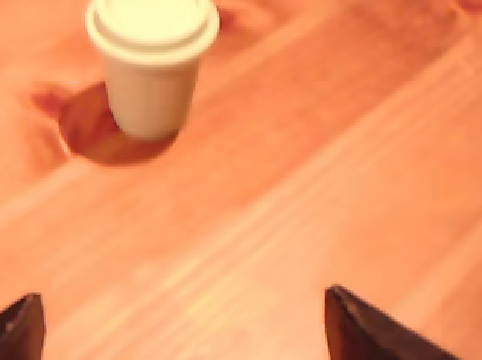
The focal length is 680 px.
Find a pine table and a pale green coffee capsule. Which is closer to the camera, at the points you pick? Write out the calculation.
Pine table: at (453, 169), depth ≈ 20.6 cm
Pale green coffee capsule: at (151, 50), depth ≈ 17.9 cm
Depths: 17.9 < 20.6
Closer: pale green coffee capsule
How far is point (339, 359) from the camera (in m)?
0.116
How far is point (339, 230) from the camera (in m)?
0.191
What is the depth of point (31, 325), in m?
0.116
